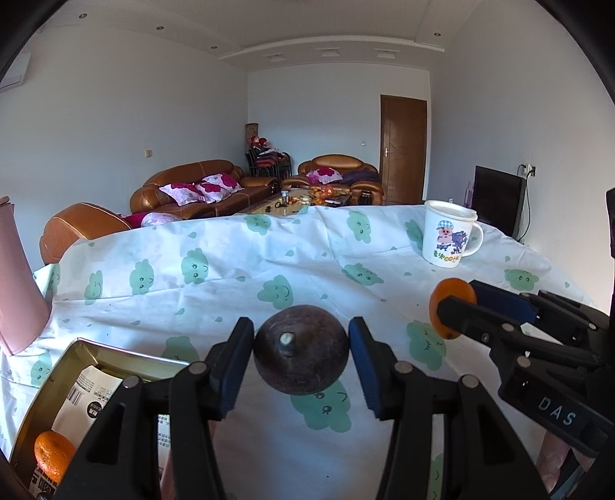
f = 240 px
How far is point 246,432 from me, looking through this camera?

Around 0.134 meters.

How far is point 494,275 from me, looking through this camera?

Around 0.297 meters.

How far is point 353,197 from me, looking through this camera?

Around 2.955 meters.

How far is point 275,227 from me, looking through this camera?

Around 0.370 meters.

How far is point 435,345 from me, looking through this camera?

Around 0.192 meters.

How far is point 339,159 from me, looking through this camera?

Around 3.627 meters.

